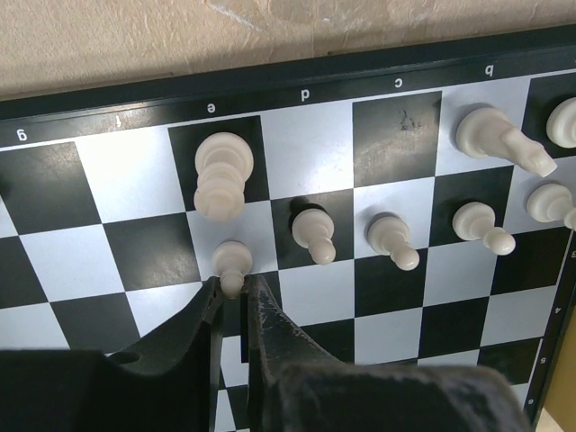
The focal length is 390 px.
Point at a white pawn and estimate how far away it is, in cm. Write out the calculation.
Location: (474, 227)
Edges: (455, 213), (514, 239)
Size in pixels = √((514 − 455)² + (239 − 213)²) = 64 px
True size ≈ 2.2 cm
Depth = focal length × true size ÷ size in pixels = 390 × 2.2 ÷ 64 = 13.4 cm
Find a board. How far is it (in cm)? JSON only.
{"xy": [85, 265], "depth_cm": 15.0}
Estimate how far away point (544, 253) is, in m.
0.167
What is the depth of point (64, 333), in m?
0.164
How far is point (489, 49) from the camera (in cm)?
12.7
